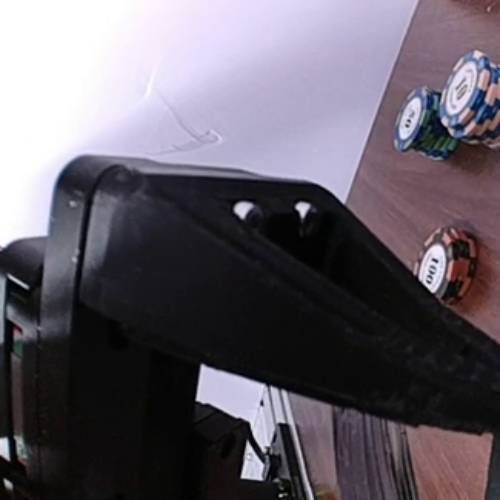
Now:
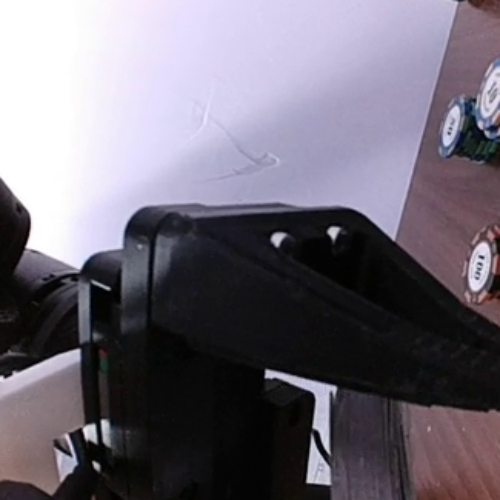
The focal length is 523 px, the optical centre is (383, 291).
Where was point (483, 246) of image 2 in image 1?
[438, 249]
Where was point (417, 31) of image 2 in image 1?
[377, 15]
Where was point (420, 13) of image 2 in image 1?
out of view
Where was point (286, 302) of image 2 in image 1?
moved
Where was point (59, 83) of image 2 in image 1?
out of view
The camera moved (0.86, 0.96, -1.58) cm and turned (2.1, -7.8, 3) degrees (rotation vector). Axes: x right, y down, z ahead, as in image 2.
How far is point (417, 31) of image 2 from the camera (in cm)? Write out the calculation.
Match in image 1: (377, 15)
Lens distortion: too large to triangulate
Depth ≈ 47.8 cm
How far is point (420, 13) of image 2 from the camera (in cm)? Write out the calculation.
Match in image 1: out of view, so can't triangulate
Depth ≈ 47.0 cm
